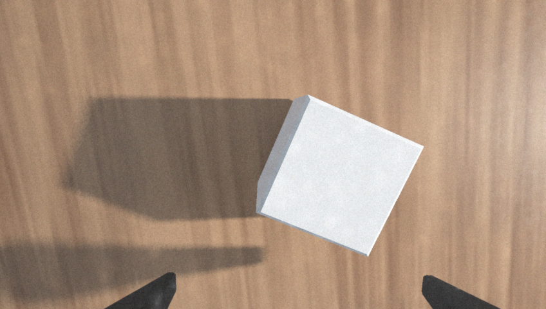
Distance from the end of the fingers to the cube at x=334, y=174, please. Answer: roughly 45mm
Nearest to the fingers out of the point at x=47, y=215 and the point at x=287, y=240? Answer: the point at x=287, y=240
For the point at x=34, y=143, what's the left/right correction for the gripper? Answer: left: 108mm
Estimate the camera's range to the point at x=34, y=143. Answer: roughly 118mm
